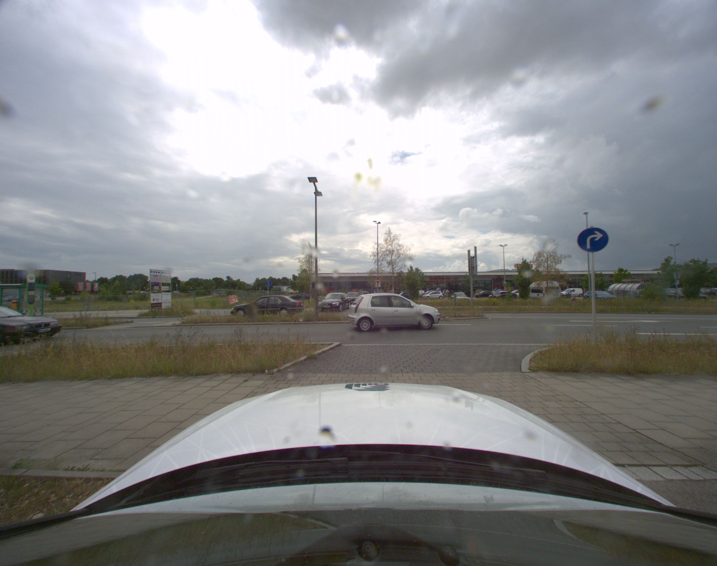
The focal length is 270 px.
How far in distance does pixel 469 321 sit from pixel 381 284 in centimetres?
1628

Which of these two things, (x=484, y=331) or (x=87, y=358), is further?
(x=484, y=331)

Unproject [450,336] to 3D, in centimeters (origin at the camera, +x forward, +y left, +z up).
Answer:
(928, -300, -187)

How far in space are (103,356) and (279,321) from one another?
7569 millimetres

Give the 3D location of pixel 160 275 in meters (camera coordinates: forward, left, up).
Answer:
(20.72, 15.67, 0.41)

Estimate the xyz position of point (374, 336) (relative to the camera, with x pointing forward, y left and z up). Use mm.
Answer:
(9411, -372, -1917)

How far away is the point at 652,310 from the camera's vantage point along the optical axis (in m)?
17.8

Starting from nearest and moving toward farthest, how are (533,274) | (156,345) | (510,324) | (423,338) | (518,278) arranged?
(156,345), (423,338), (510,324), (533,274), (518,278)

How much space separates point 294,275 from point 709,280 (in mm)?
60809

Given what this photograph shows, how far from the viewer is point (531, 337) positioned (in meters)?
8.82

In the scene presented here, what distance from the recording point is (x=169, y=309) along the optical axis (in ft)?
64.5

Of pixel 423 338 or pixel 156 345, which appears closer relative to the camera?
pixel 156 345

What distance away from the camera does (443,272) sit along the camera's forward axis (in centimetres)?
6974

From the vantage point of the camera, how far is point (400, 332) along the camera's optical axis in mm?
10203

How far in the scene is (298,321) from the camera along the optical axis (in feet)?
41.7

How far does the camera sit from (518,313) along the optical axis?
18.0m

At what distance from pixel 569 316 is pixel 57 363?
20.9 meters

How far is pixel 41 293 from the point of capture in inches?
849

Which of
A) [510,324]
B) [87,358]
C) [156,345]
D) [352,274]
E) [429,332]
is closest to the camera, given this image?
[87,358]

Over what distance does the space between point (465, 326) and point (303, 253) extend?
21.2 meters

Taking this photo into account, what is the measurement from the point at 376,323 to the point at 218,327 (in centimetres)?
746

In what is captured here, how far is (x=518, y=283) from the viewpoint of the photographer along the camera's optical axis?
104 feet
